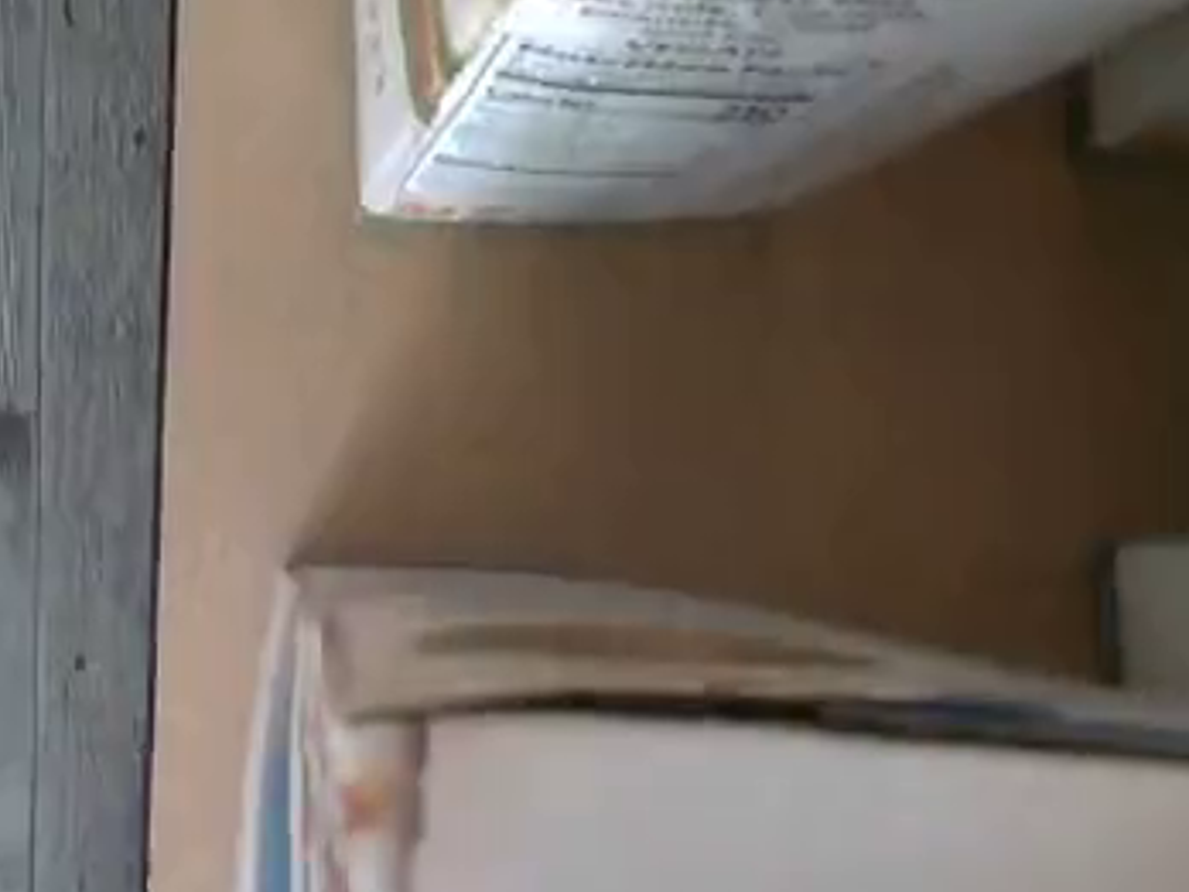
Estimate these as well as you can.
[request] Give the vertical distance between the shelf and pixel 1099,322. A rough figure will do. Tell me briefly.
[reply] It's 0 cm up.
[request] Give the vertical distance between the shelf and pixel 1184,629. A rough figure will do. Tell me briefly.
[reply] It's 3 cm up.
